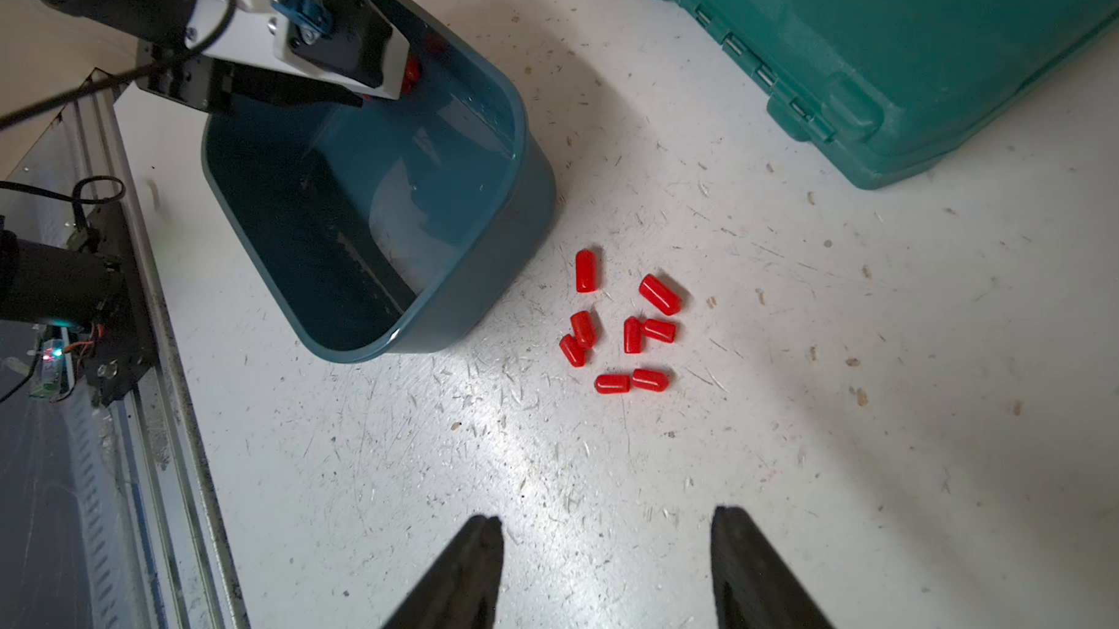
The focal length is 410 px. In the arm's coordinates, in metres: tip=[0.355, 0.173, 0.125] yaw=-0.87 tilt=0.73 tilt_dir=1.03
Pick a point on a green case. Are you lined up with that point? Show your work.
Green case: pixel (892, 43)
Where the gripper would land, going straight down: (666, 468)
Gap right in the picture ≈ 0.100 m
Gap up in the picture ≈ 0.157 m
Picture right, in the arm's axes = (cos(yaw), sin(yaw)) = (cos(-0.87), sin(-0.87)) = (0.645, -0.764)
Picture up, in the arm's axes = (-sin(yaw), cos(yaw)) = (0.764, 0.645)
Move = gap right * picture right + gap up * picture up = 0.100 * (0.645, -0.764) + 0.157 * (0.764, 0.645) = (0.184, 0.025) m
Target = tip + move = (0.355, 0.173) + (0.184, 0.025) = (0.539, 0.198) m
Distance to move = sqrt(0.184^2 + 0.025^2) = 0.186 m
Lined up (within 0.02 m)? 0.186 >= 0.02, so no
